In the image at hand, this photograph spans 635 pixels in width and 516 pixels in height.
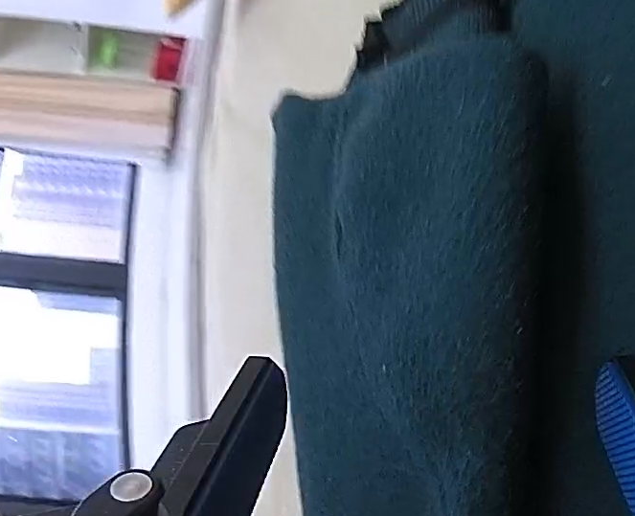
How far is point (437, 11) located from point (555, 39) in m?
0.072

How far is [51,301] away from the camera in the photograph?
2863 millimetres

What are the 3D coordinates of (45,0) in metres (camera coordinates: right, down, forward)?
(-1.247, -1.075, 2.244)

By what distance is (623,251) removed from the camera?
0.377 feet

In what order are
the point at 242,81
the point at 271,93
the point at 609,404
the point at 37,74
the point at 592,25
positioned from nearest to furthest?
1. the point at 609,404
2. the point at 592,25
3. the point at 271,93
4. the point at 242,81
5. the point at 37,74

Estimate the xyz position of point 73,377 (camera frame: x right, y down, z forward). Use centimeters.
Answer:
(-127.4, 60.9, 284.1)

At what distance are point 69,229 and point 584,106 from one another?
3136mm

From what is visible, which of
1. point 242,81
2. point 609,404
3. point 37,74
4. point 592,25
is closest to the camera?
point 609,404

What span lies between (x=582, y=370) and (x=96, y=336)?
3.047 metres

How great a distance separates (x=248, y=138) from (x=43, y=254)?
2.697m

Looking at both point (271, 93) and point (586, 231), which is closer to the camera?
point (586, 231)

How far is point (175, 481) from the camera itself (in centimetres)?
8.4

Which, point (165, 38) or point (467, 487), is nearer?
point (467, 487)

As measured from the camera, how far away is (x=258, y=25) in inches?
24.66

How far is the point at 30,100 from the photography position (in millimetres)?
2606

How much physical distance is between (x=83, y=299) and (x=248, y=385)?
3.054 m

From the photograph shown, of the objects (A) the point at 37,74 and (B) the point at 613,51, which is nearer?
(B) the point at 613,51

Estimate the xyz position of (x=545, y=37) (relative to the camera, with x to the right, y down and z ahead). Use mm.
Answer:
(60, -60, 145)

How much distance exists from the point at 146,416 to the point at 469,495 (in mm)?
2735

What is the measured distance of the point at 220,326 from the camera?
62.5 centimetres

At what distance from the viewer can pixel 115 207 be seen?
3005mm

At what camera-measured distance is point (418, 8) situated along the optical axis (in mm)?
217

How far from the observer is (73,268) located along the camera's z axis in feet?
9.532
